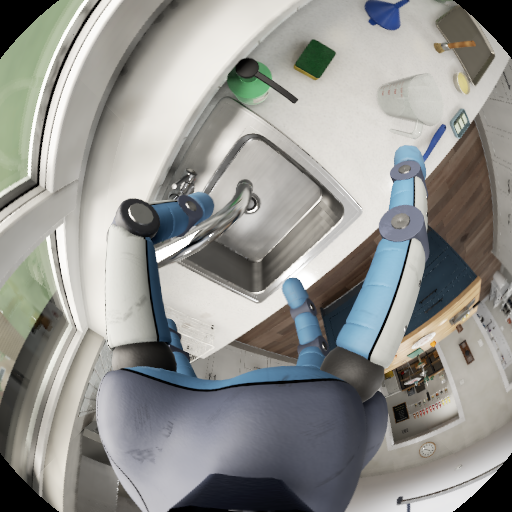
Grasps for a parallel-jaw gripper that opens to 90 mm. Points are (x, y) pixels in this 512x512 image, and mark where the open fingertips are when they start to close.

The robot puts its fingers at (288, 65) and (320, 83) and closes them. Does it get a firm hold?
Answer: No

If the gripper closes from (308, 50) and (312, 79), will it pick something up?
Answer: No

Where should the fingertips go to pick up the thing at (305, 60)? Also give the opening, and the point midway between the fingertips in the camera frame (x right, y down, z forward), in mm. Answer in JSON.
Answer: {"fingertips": [[297, 52], [329, 70]], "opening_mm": 86, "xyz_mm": [133, -452, 274]}

